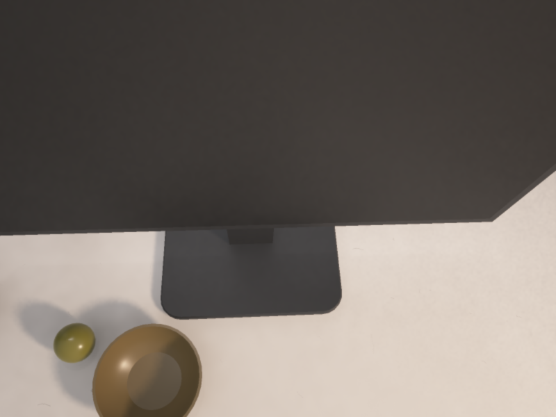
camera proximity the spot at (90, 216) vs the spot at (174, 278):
the spot at (90, 216)
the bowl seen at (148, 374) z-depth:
47.9 centimetres
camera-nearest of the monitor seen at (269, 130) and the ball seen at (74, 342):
the monitor
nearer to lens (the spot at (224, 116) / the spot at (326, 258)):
the spot at (224, 116)
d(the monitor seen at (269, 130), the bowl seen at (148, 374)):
32.9 centimetres
